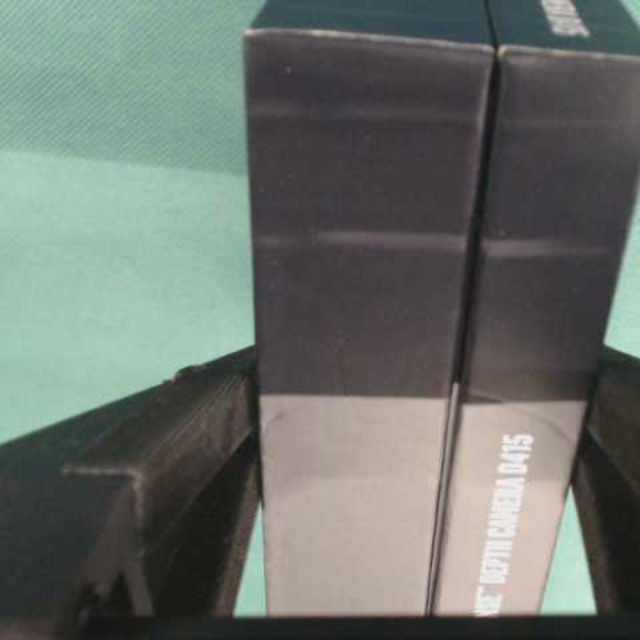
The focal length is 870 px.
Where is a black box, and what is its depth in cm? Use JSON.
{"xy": [368, 90], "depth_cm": 10.7}
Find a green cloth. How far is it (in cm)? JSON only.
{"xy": [126, 274], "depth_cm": 26.5}
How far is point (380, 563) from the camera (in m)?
0.15
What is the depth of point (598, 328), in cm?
12.9
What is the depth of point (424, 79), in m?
0.11
